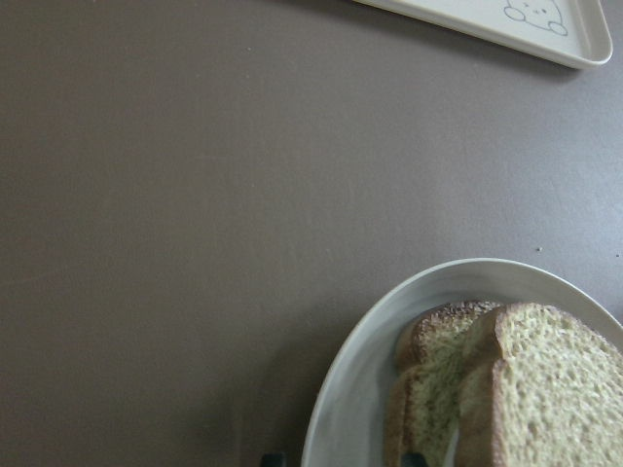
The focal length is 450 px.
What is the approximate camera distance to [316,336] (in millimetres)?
201

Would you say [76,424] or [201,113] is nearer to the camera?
[76,424]

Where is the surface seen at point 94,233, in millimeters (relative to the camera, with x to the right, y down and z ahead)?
(-89, -1, 185)

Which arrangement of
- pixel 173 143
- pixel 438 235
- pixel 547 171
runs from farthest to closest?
pixel 547 171 → pixel 438 235 → pixel 173 143

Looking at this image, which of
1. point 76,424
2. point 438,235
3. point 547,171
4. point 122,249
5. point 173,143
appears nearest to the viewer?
point 76,424

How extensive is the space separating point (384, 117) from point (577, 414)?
171 millimetres

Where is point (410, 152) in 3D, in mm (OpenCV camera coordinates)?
(55, -47, 255)

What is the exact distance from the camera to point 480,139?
0.907ft

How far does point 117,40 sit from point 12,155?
7.6 cm

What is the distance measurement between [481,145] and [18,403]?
263 mm

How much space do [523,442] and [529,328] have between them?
0.150 ft

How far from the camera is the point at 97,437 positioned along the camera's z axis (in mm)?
162

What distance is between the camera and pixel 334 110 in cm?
24.7

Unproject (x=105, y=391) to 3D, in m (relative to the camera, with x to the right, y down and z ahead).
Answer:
(-0.076, 0.058, 0.167)

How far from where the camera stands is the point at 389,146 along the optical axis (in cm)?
25.2

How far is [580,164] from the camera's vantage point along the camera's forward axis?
30.0cm

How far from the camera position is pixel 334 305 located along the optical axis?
209 mm

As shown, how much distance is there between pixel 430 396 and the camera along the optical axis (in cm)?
18.2

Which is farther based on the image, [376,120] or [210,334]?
[376,120]

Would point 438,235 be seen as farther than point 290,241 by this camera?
Yes

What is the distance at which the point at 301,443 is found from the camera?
183mm

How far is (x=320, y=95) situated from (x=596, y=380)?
186 mm

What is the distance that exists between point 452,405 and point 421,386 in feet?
0.049
